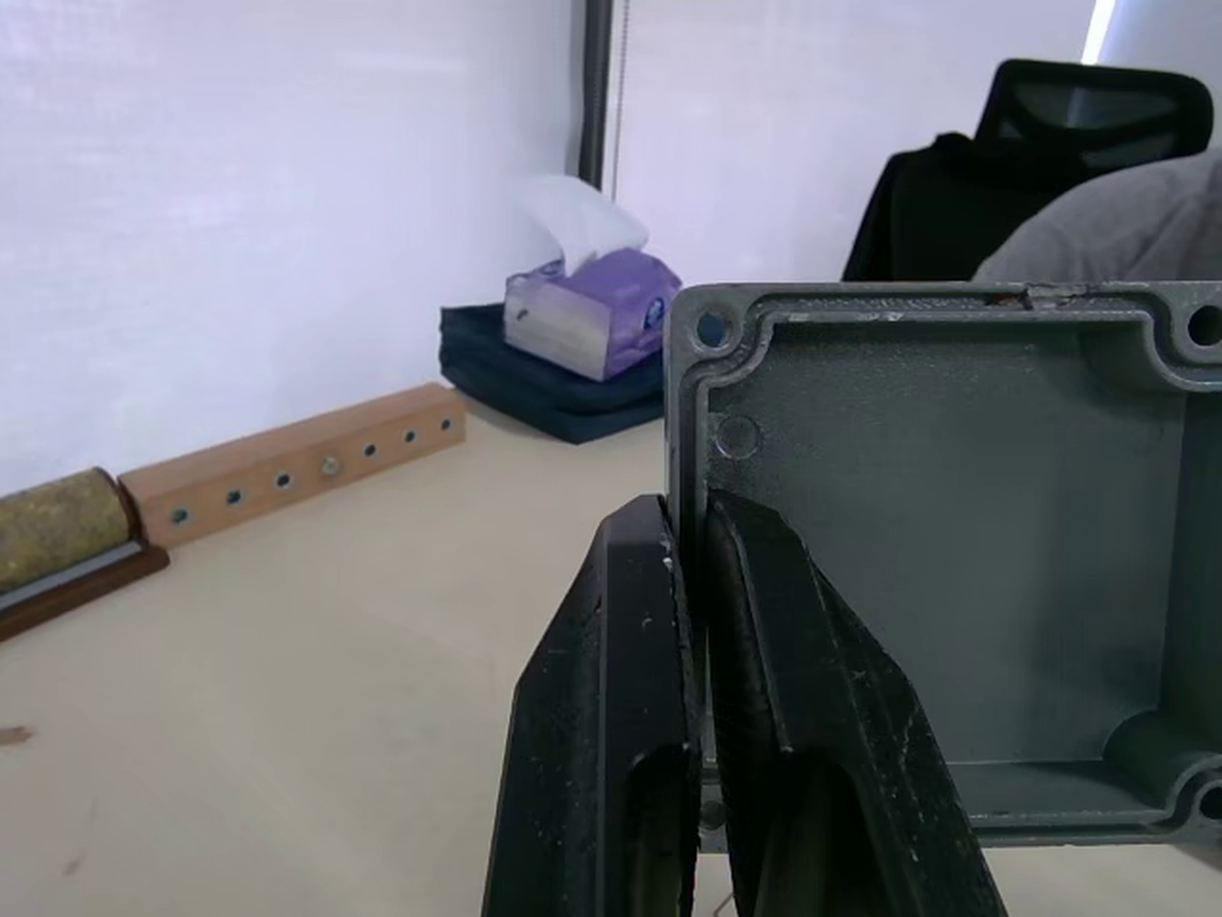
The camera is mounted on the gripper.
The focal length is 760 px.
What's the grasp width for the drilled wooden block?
Around 1.7 inches across.
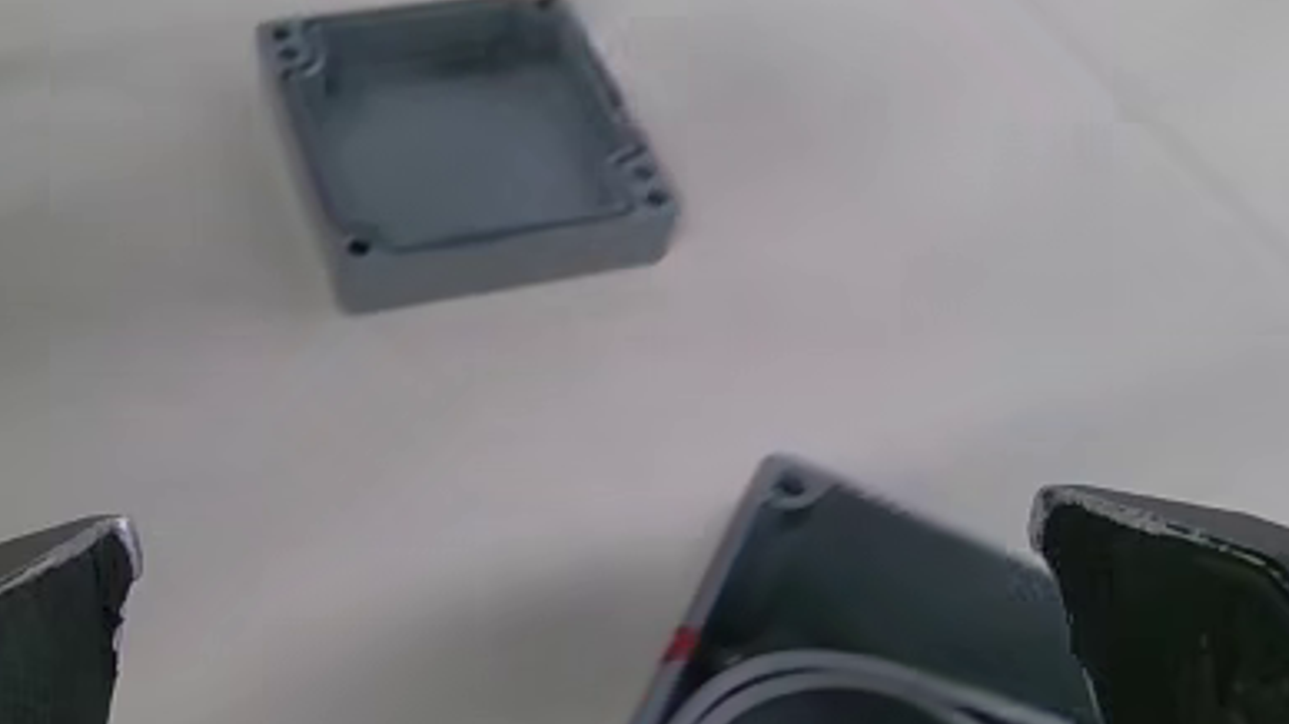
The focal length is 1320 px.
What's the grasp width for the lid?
Around 2.9 inches across.
